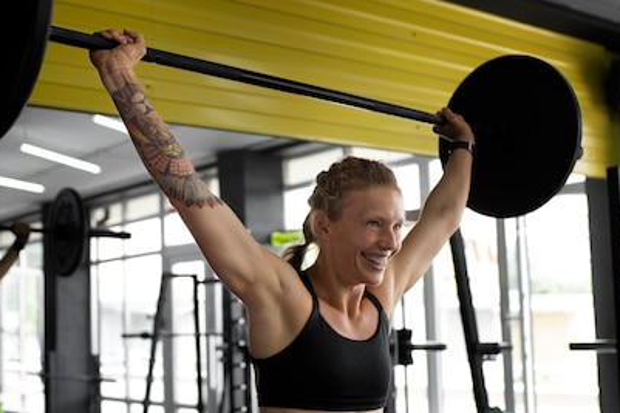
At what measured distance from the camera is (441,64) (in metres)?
3.84

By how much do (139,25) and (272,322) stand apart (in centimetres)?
162

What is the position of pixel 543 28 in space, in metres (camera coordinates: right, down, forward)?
(1.15, -0.87, 4.29)

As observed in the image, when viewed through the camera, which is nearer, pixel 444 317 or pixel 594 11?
pixel 594 11

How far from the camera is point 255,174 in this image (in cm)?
687

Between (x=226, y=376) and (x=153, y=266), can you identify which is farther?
(x=153, y=266)

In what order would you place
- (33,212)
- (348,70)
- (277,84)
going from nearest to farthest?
(277,84)
(348,70)
(33,212)

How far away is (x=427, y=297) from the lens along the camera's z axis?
245 inches

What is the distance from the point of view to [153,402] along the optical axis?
24.5ft

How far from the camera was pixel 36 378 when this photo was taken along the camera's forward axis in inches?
412

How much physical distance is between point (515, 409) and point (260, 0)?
305cm

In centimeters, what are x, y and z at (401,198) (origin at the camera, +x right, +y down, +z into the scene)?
(18, -2, 173)

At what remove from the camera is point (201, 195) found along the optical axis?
147 cm

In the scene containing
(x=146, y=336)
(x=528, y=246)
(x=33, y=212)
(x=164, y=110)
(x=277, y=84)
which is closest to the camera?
(x=277, y=84)

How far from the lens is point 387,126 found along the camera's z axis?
365 centimetres

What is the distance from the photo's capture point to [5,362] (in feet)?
37.5

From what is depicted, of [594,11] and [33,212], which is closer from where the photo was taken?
[594,11]

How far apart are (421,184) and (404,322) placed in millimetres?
2400

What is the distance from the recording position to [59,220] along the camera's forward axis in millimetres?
3925

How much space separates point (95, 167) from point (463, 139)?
6.15m

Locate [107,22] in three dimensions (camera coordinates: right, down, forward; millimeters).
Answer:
(-672, -610, 2798)

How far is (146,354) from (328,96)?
706 cm

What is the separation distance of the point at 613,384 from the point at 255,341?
3.56m
